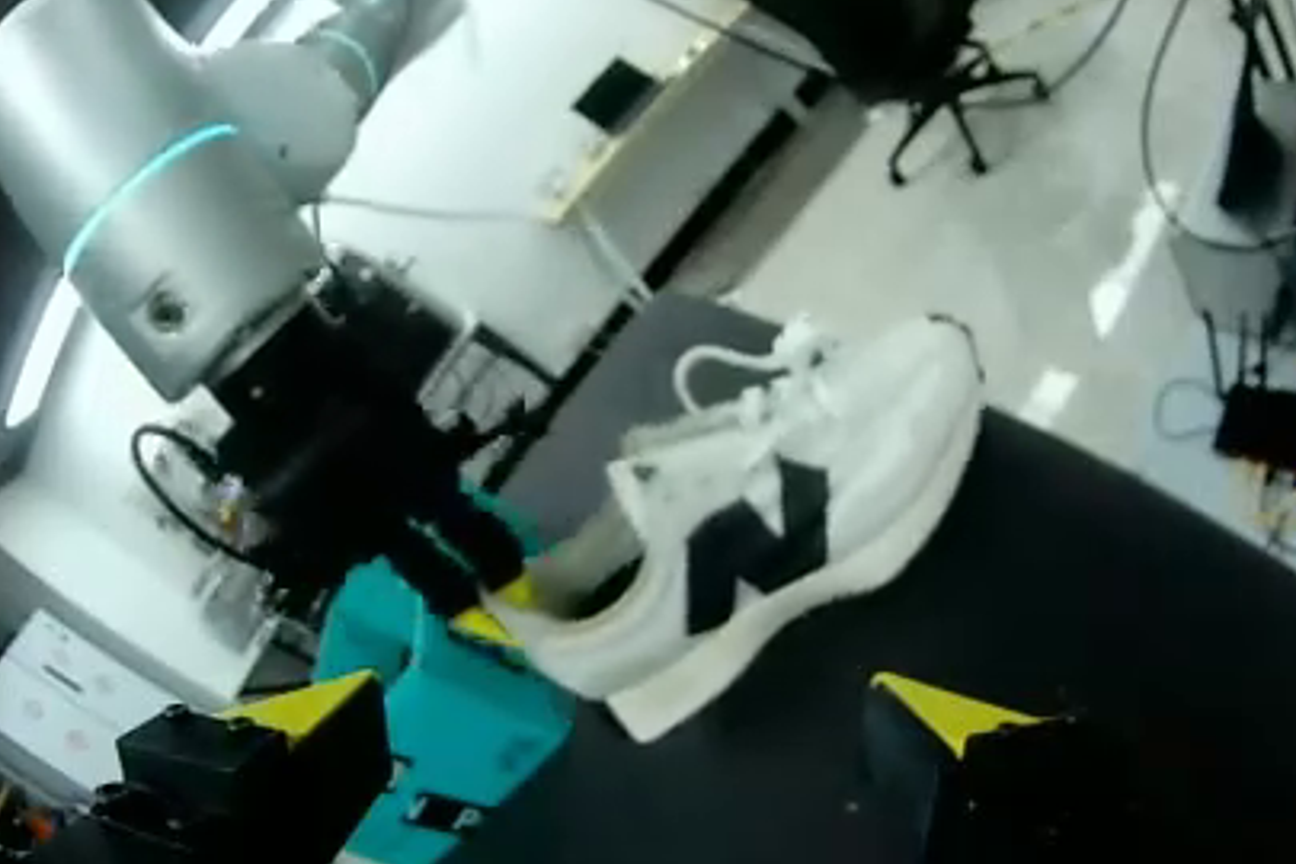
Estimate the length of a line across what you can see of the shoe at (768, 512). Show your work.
True size ≈ 13.6 cm
Opposite edges: (660, 425), (865, 590)
Apparent size = √((865 − 660)² + (590 − 425)²) = 263 px
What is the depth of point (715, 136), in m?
3.248
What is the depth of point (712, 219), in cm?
338.4
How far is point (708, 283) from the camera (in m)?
2.986
